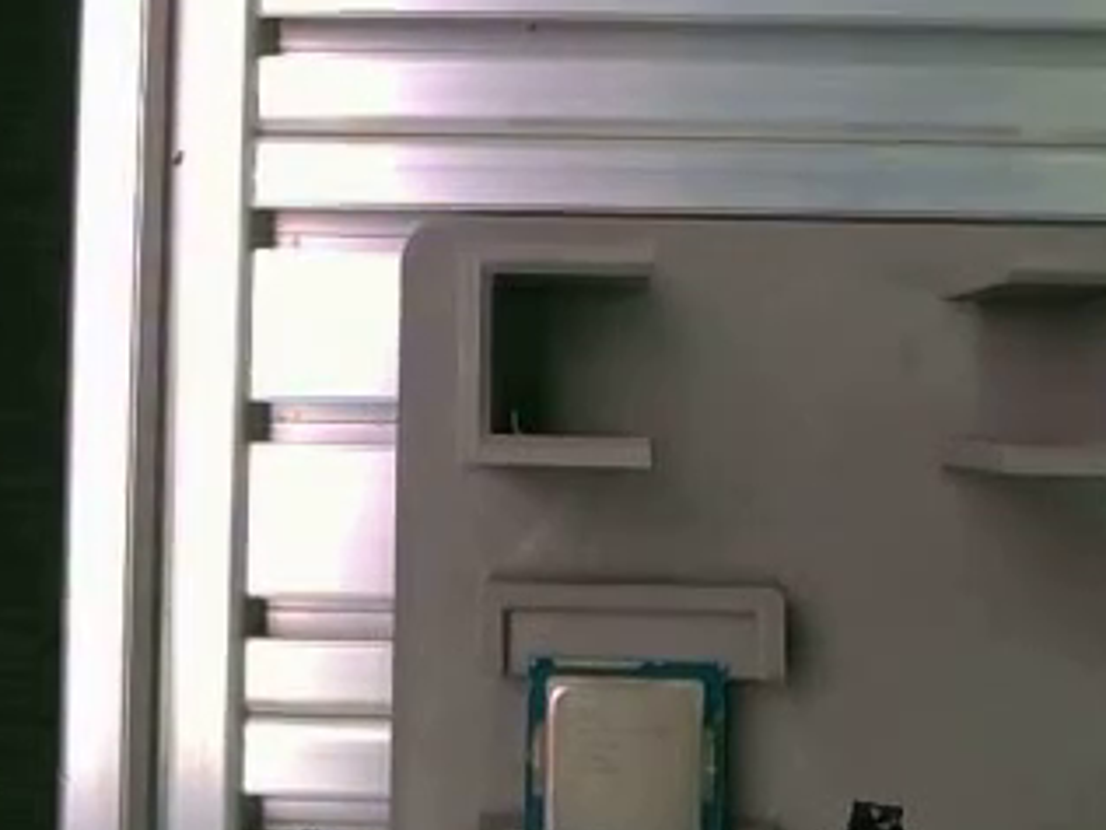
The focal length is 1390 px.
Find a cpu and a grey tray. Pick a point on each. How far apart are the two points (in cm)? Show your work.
Cpu: pixel (621, 758), depth ≈ 26.1 cm
Grey tray: pixel (964, 600), depth ≈ 27.4 cm
Difference across the image ≈ 7.4 cm
Depth difference = 27.4 - 26.1 = 1.3 cm
Total distance = √(difference across the image² + depth difference²) = √(7.4² + 1.3²) = 7.5 cm
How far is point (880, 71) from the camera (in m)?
0.287
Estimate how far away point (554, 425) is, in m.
0.278
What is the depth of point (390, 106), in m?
0.289
